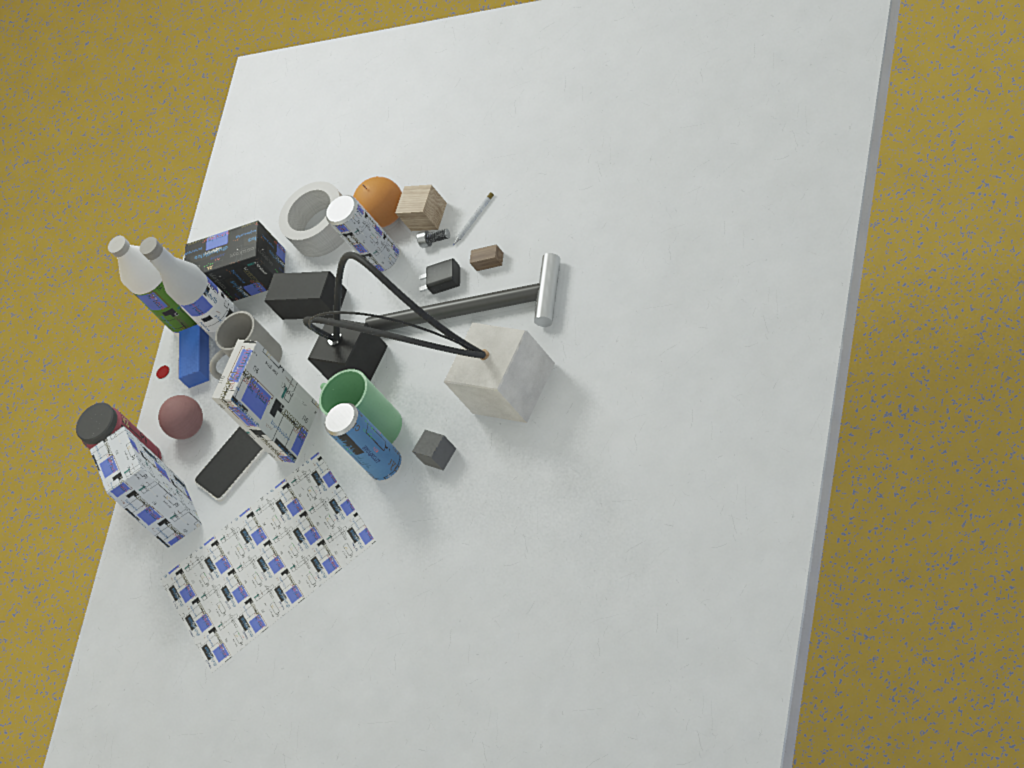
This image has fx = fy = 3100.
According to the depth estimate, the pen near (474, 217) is 4.59m from the camera.
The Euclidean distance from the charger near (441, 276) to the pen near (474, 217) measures 0.12m.
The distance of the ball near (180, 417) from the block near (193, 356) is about 0.13m.
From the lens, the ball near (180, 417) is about 4.58m away.
